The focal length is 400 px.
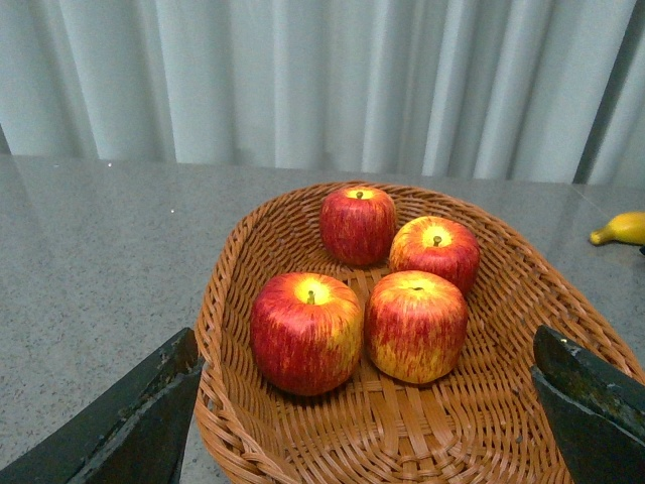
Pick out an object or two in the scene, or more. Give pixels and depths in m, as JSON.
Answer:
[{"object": "large wicker basket", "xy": [484, 444], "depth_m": 0.226}]

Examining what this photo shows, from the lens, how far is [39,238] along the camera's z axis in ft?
1.444

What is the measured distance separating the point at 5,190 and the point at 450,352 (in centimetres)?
62.4

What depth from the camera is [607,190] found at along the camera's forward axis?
2.032 feet

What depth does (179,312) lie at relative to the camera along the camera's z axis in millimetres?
336

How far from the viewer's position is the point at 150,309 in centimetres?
33.9

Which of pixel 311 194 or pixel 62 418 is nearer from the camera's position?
pixel 62 418

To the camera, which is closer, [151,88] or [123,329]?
[123,329]

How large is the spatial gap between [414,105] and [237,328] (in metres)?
0.504

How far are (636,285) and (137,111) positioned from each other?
715 mm

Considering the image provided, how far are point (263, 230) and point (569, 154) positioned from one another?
53.3cm

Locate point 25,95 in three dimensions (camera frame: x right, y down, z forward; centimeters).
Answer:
(-46.6, -24.0, 62.6)

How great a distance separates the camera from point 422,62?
1.955 feet

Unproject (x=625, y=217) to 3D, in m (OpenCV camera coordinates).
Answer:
(0.353, -0.036, 0.464)

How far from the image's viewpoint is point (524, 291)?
295 millimetres

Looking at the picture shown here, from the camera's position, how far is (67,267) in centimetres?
39.2

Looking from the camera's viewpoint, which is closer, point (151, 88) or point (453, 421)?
point (453, 421)

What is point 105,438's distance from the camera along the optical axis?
0.063m
